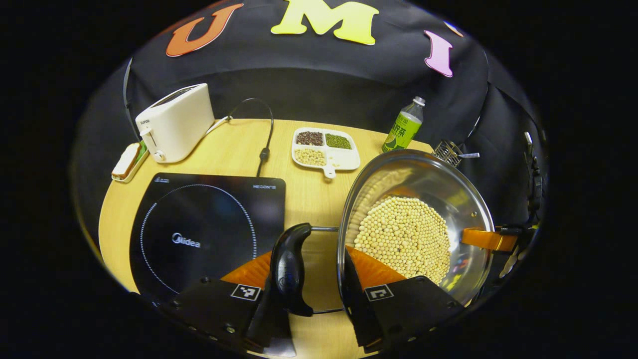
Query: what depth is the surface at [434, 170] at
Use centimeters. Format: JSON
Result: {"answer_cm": 18.1}
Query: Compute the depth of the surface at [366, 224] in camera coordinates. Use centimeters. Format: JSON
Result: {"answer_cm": 17.4}
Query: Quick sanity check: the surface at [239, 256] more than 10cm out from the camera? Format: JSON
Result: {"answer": true}
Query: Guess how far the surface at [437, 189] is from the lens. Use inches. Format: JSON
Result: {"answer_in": 7.6}
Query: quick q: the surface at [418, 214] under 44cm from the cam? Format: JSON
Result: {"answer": true}
